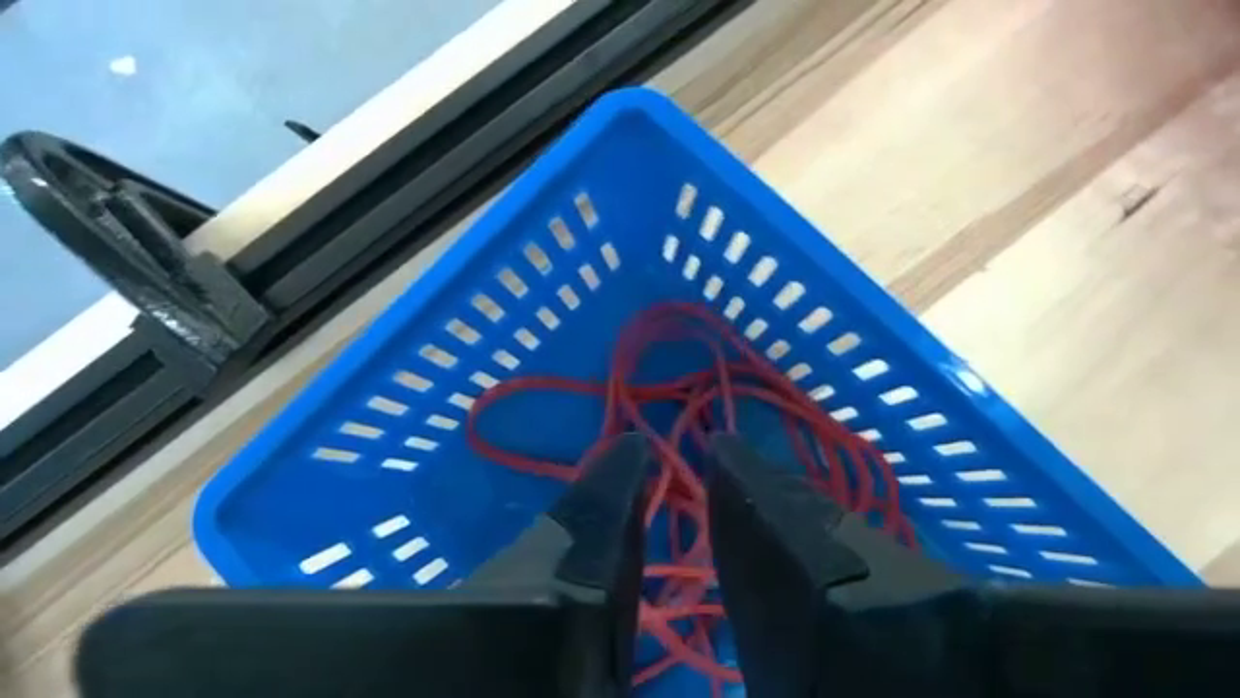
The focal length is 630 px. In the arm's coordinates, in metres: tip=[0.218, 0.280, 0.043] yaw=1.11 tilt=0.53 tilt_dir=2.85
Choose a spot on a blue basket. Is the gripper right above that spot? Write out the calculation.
Blue basket: at (359, 501)
Spot straight below the gripper: (683, 463)
Offset right in the image ≈ -0.072 m
Offset up in the image ≈ -0.008 m
Image right, in the arm's axes = (cos(yaw), sin(yaw)) = (cos(1.11), sin(1.11)) = (0.445, 0.896)
Image up, in the arm's axes = (-sin(yaw), cos(yaw)) = (-0.896, 0.445)
Move = offset right · image right + offset up · image up = -0.072 · (0.445, 0.896) + (-0.008) · (-0.896, 0.445) = (-0.025, -0.068) m
Target = tip + move = (0.218, 0.280) + (-0.025, -0.068) = (0.193, 0.212) m
Distance to move = √((-0.025)² + (-0.068)²) = 0.072 m
Lined up (within 0.02 m)? 0.072 ≥ 0.02, so no
